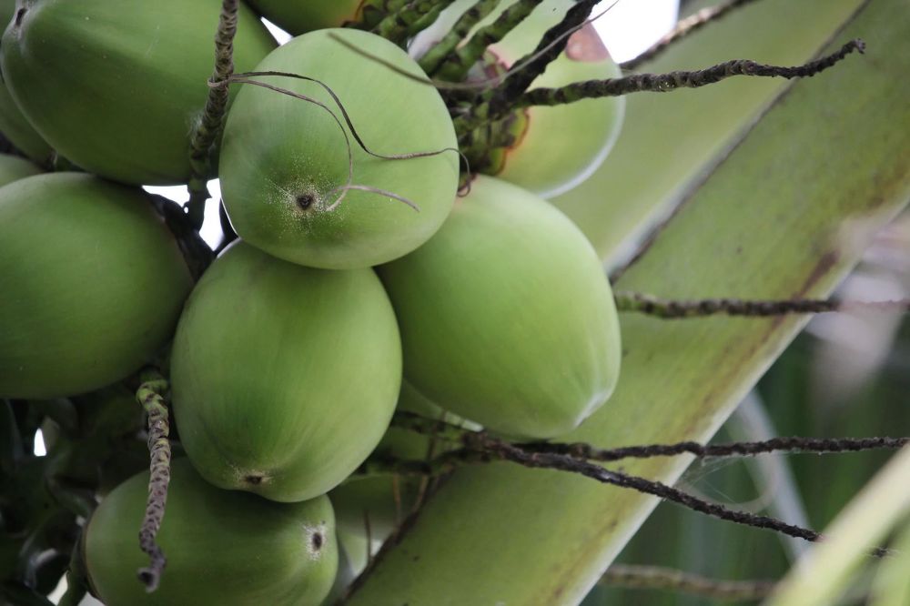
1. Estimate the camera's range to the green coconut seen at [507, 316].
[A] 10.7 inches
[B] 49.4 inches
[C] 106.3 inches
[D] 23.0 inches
[B]
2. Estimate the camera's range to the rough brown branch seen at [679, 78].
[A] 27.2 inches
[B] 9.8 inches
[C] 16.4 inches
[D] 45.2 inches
[D]
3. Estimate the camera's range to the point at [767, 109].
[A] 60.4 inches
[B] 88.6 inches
[A]
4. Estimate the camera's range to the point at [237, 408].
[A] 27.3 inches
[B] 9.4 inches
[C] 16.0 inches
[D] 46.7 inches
[D]
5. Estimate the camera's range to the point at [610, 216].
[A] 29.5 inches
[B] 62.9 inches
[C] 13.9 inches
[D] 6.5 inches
[B]
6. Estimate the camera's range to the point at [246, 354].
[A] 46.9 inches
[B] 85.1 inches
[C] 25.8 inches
[A]
